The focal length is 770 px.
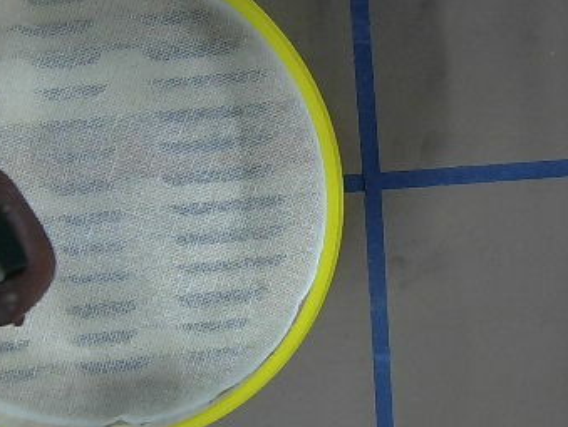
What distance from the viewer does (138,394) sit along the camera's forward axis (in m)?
0.370

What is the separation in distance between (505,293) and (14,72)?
282 mm

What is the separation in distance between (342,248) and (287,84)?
129mm

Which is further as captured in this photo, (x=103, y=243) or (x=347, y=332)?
(x=347, y=332)

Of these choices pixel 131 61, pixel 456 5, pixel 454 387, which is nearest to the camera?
pixel 131 61

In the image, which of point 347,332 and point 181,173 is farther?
point 347,332

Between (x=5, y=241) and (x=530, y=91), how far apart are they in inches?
11.21

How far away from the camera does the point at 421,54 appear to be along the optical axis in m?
0.426

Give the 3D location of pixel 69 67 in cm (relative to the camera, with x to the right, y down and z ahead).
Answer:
(-9.5, -6.5, 36.0)

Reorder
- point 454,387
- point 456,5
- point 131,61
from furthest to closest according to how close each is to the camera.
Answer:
point 454,387 > point 456,5 > point 131,61

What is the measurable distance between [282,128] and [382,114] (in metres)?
0.102

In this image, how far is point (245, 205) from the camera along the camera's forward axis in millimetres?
360

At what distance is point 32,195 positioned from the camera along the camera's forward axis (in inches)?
14.53

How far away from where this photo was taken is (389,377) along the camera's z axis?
451 millimetres

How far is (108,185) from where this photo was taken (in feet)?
1.208

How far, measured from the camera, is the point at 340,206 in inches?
13.09

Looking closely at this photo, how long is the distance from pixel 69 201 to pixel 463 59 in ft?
0.723

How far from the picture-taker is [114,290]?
1.218ft

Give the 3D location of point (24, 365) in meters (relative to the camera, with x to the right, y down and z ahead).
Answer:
(-0.120, 0.071, 0.371)

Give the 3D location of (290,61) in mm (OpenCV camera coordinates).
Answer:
(3, -62, 320)

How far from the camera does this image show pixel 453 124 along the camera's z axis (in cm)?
43.0

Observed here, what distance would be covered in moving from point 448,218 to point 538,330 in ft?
0.286

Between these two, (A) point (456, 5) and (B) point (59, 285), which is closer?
(B) point (59, 285)
